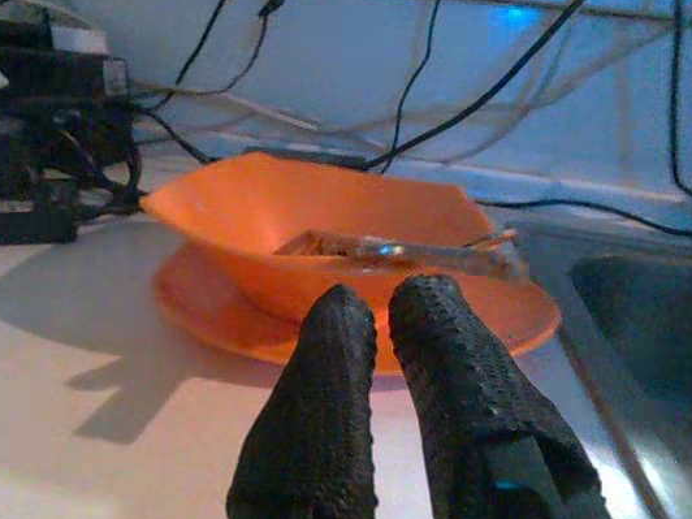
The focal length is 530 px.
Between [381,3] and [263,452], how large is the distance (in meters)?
0.511

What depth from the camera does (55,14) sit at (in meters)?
0.556

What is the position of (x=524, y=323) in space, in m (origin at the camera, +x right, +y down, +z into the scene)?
(0.100, 0.036, 0.292)

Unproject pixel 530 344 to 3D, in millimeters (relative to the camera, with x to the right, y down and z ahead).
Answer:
(94, 43, 265)

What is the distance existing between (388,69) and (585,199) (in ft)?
0.811

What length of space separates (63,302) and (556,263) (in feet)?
1.179

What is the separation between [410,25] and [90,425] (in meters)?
0.445

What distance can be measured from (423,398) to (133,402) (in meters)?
0.177

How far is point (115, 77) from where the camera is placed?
0.526 metres

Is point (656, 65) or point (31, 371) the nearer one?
point (31, 371)

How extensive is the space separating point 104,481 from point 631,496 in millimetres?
193

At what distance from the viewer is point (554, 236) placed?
0.489 m

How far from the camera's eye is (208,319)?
0.265 meters

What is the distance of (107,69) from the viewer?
1.691 feet

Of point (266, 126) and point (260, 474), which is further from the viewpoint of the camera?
point (266, 126)

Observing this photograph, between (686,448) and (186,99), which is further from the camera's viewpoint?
(186,99)

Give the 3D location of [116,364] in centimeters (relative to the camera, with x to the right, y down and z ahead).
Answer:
(-10.6, 4.9, 24.0)

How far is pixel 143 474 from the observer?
0.183 metres

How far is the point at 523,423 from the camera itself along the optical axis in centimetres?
6.2

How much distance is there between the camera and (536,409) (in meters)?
0.065

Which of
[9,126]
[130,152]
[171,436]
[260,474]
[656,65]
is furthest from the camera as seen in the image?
[656,65]

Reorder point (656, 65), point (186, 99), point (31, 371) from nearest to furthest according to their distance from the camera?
point (31, 371)
point (656, 65)
point (186, 99)

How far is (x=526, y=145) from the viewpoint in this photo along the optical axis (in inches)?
21.52
